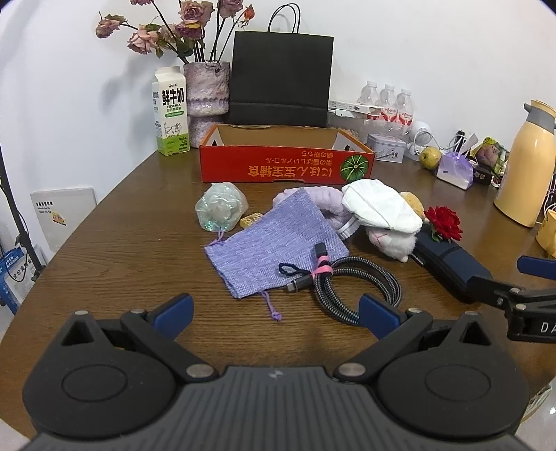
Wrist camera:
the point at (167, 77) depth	0.509m
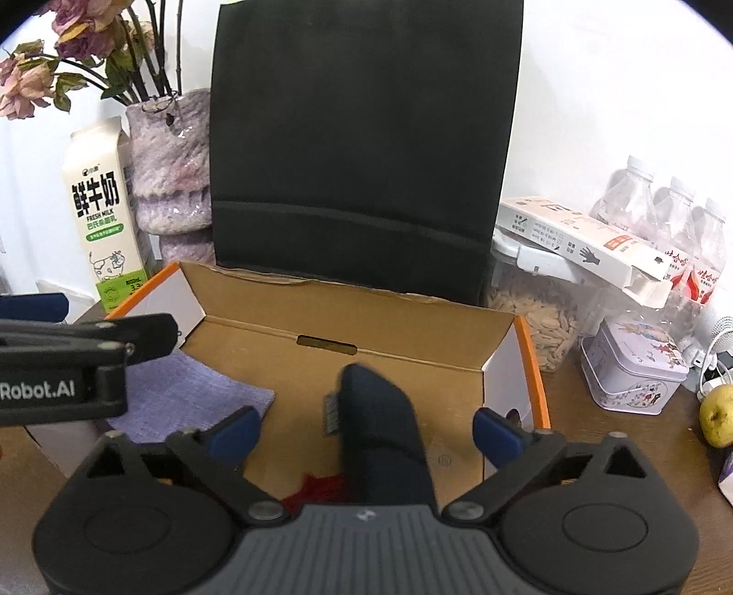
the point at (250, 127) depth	0.234m
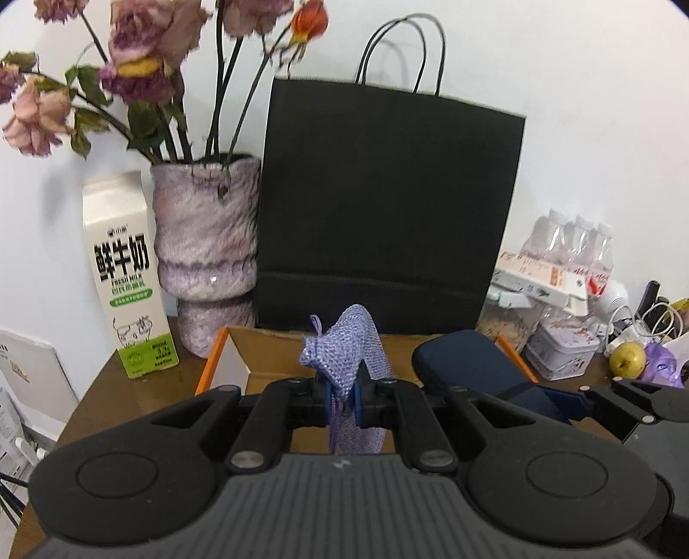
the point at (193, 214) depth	0.278m
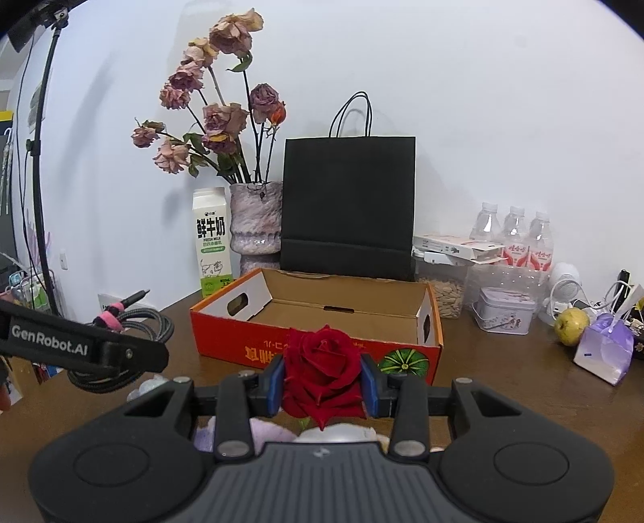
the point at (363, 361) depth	0.125m
